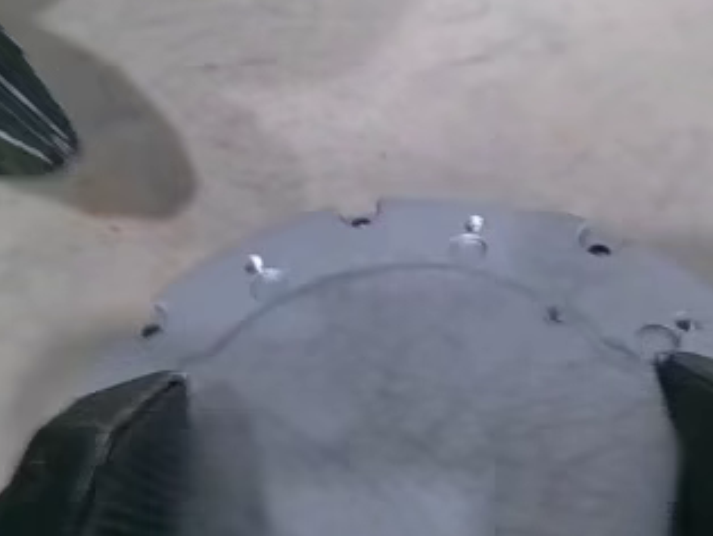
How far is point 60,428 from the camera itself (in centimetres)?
8.4

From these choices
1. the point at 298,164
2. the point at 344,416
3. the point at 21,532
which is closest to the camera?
the point at 21,532

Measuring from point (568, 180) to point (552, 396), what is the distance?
7.2cm

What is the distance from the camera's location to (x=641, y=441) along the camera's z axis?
0.316ft

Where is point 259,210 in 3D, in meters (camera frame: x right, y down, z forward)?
(-0.018, -0.011, 0.171)

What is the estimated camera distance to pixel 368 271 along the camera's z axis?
0.119 meters

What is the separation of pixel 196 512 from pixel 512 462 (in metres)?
0.035

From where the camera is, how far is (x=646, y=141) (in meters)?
0.167

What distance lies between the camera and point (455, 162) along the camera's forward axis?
17.1 cm

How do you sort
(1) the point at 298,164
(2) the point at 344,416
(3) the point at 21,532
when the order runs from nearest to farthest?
(3) the point at 21,532, (2) the point at 344,416, (1) the point at 298,164

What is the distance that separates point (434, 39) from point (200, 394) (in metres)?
0.111

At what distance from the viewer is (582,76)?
0.591ft

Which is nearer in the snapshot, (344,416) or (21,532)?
(21,532)

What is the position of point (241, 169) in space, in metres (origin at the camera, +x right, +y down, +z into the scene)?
(-0.023, -0.019, 0.178)

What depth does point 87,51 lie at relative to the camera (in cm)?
20.9

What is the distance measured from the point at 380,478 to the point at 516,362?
0.071 ft

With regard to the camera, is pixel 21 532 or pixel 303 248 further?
pixel 303 248

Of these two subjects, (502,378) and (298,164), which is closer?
(502,378)

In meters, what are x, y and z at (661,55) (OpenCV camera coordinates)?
(0.060, -0.042, 0.180)

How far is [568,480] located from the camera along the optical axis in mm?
94

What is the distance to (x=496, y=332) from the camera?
0.108m

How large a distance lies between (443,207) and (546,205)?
4.1 centimetres

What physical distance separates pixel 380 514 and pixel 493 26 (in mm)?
129
